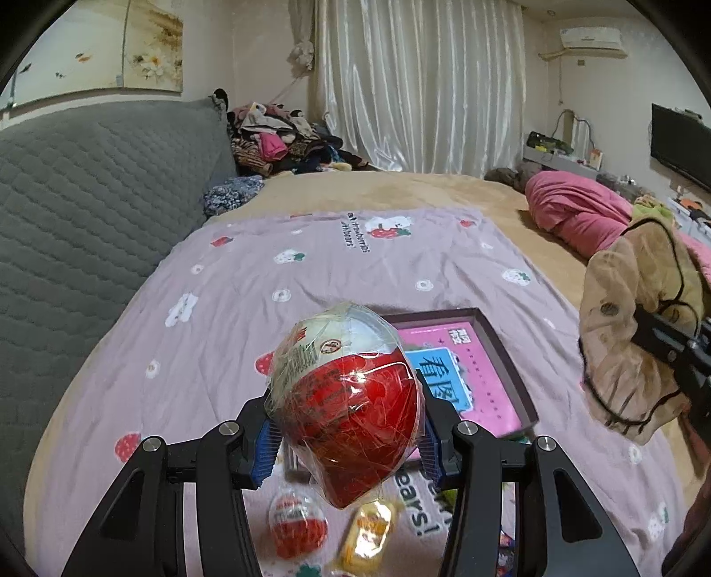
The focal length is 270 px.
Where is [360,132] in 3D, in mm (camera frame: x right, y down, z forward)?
(78, -1485, 2055)

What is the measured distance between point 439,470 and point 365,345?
0.044 metres

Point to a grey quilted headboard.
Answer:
(89, 213)

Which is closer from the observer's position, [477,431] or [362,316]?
[477,431]

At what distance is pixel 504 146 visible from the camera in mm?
2302

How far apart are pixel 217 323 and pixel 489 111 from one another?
3059mm

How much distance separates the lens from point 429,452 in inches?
2.98

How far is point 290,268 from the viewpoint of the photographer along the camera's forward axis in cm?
58.4

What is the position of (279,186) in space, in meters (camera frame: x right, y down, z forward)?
(-0.365, -0.598, 1.273)

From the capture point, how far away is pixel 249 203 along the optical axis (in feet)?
3.539

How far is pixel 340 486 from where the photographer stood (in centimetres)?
7.3

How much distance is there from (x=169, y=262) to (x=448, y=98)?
8.824 feet

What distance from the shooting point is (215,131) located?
112.3 centimetres

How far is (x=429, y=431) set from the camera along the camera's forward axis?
0.080m

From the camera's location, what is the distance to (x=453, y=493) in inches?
8.63

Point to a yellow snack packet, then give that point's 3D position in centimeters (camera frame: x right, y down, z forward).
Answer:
(368, 530), at (1.6, 21.4, 19.4)

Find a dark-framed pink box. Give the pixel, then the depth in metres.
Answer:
(489, 368), 0.369 metres

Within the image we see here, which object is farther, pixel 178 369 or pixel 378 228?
pixel 378 228

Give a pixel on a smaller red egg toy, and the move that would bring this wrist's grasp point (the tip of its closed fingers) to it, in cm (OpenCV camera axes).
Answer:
(297, 523), offset (-4.8, 16.3, 5.5)

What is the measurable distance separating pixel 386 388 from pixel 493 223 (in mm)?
904

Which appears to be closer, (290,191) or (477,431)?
(477,431)

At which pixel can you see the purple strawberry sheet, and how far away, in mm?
[266,284], 538 mm
